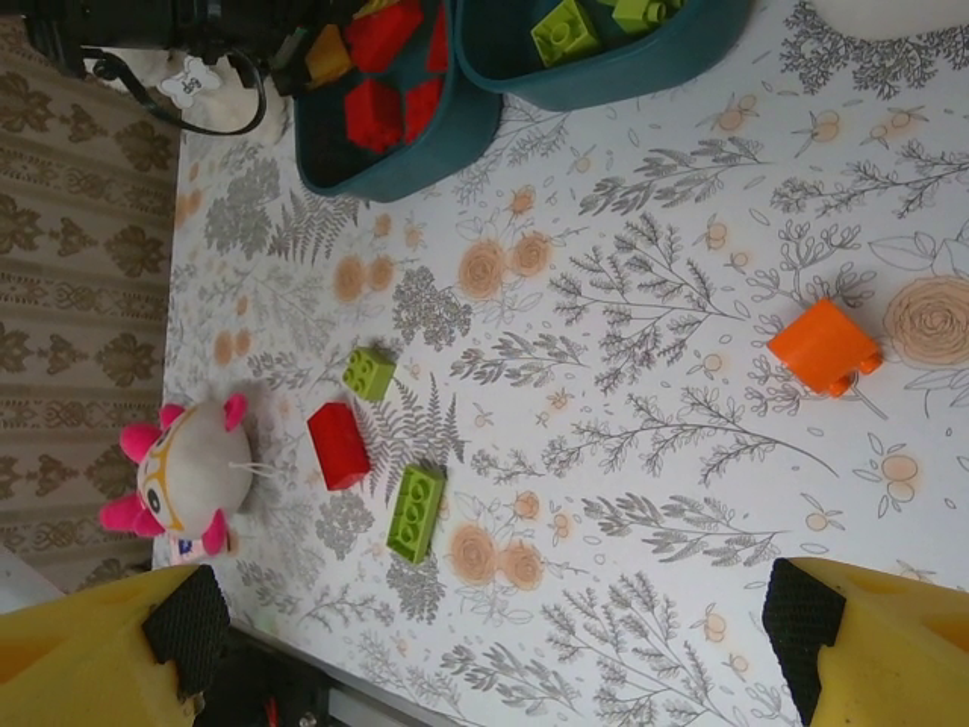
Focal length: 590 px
[request] Starting at the green lego at x=418, y=499 in the picture, which horizontal direction leads away from the orange plastic brick at x=822, y=347, right or left?
1. left 2. right
[reply] 1. left
[request] Would you disagree or agree that, from the camera's view, the green lego at x=418, y=499 is not on the gripper's left?
1. agree 2. disagree
[reply] 2. disagree
[request] Was the camera aimed too far right to have the orange plastic brick at x=822, y=347 centred?
1. no 2. yes
[reply] 1. no
[request] If the screen darkens row by row starting at the bottom, which of the green brick at x=368, y=374 or the green lego at x=418, y=499 goes dark first?
1. the green lego 2. the green brick
[reply] 1. the green lego
[request] With fake shallow focus locked on the nearest part of the scene, which of the orange plastic brick at x=822, y=347 or the green lego at x=418, y=499 would look crisper?
1. the green lego 2. the orange plastic brick
[reply] 2. the orange plastic brick
[request] In a camera coordinate system whose z axis points into the scene, would the orange plastic brick at x=822, y=347 sit at a lower z than the green brick at x=368, y=374?
1. no 2. yes
[reply] 2. yes
